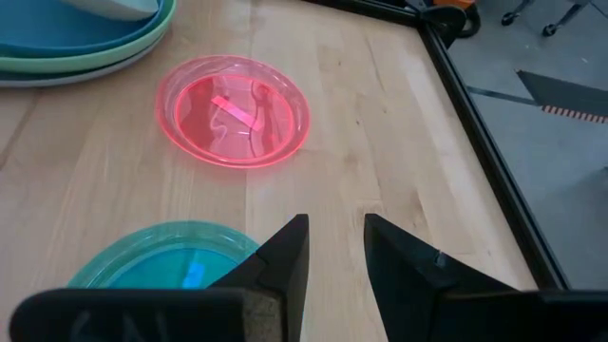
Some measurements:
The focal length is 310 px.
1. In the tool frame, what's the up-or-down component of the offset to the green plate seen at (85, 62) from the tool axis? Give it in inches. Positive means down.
-2.1
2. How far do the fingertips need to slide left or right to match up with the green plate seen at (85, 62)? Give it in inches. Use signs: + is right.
-8.1
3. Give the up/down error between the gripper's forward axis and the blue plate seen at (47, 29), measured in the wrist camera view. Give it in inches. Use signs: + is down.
-3.3
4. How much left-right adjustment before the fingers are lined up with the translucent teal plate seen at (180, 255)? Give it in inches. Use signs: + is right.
-4.2
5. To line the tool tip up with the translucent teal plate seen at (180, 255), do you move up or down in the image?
down
